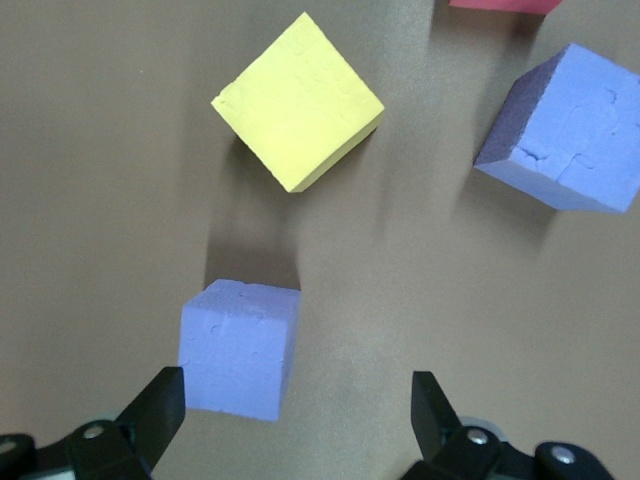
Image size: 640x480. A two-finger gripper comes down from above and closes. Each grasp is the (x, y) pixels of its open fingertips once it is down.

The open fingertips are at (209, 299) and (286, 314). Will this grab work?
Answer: No

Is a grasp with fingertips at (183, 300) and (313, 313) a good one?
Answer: Yes

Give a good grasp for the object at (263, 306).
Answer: [[187, 298], [303, 379]]

